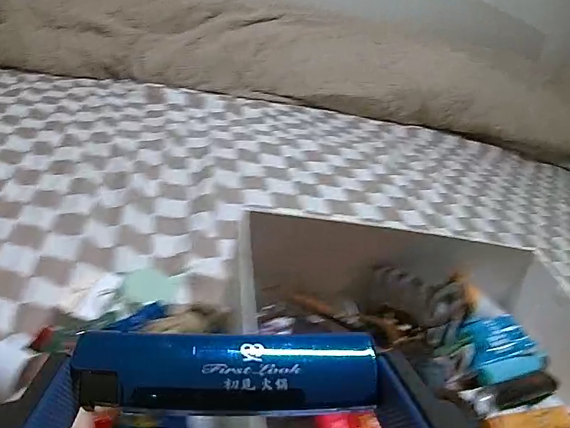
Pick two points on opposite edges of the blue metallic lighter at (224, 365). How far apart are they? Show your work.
Physical size ≈ 1.9 cm
Opposite edges: (224, 414), (225, 335)
Size in the image = √((225 − 224)² + (414 − 335)²) = 79 px
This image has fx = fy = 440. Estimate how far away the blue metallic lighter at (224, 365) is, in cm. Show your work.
Distance = focal length × physical size ÷ size in the image = 440 × 1.9 ÷ 79 = 10.6 cm
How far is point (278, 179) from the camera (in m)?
0.635
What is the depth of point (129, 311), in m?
0.370
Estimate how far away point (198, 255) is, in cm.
46.7
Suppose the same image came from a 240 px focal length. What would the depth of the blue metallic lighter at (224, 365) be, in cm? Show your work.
Distance = focal length × physical size ÷ size in the image = 240 × 1.9 ÷ 79 = 5.8 cm
